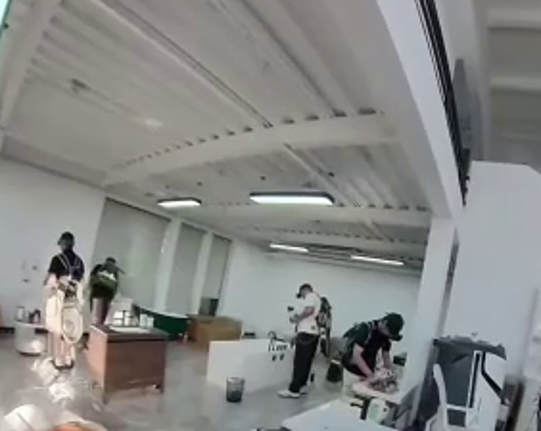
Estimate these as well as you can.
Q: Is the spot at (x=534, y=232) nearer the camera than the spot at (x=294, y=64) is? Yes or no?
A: No
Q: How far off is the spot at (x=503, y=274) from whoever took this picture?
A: 9.2 feet
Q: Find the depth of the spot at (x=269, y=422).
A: 9.1 feet
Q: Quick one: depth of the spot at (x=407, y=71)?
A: 4.5 feet
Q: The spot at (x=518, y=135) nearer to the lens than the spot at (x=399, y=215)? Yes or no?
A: No
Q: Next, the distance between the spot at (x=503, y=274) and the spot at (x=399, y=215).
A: 5.3 feet
